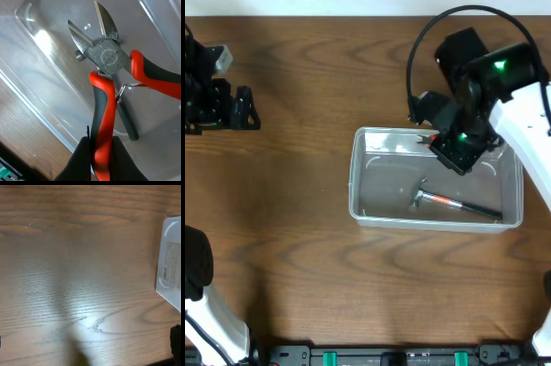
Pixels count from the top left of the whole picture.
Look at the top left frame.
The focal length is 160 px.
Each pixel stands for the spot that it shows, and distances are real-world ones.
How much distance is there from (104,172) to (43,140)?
0.277 metres

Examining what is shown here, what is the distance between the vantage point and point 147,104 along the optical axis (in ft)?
0.898

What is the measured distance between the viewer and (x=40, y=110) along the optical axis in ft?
1.023

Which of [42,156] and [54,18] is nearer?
[54,18]

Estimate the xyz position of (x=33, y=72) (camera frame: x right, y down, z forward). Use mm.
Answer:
(-97, -31, 284)

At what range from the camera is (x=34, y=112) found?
0.315 metres

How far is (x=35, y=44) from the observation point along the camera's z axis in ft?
0.869

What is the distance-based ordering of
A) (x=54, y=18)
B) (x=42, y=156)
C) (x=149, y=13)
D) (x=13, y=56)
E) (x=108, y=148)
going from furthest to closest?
(x=42, y=156) → (x=13, y=56) → (x=54, y=18) → (x=149, y=13) → (x=108, y=148)

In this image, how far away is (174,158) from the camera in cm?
30.6

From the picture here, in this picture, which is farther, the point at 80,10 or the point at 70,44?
the point at 70,44

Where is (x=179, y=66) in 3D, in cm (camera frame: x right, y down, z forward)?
(13.6, -3.7, 24.2)

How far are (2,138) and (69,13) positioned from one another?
28.7 cm

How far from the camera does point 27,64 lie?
0.280m

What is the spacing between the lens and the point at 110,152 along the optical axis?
0.272ft

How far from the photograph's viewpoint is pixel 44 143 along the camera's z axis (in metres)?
0.341

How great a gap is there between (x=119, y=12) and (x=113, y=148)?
0.206 metres

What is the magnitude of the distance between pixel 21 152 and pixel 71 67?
0.745 ft
